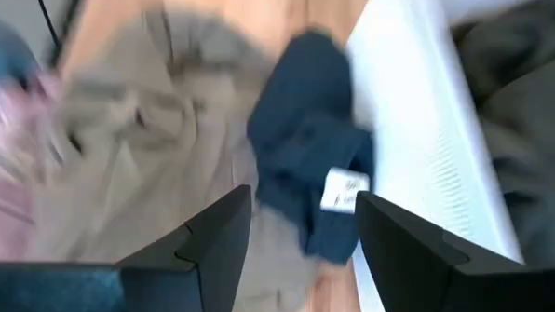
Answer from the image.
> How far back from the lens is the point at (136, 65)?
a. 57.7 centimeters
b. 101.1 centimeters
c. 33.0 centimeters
c.
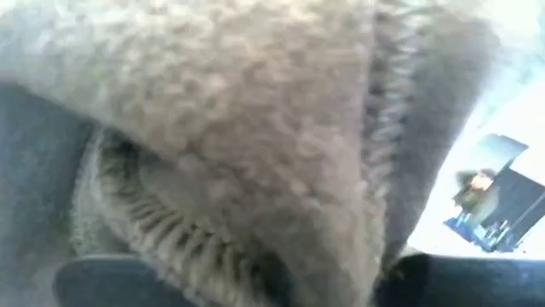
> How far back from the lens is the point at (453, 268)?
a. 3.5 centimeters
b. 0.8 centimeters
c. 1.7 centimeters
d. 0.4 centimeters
a.
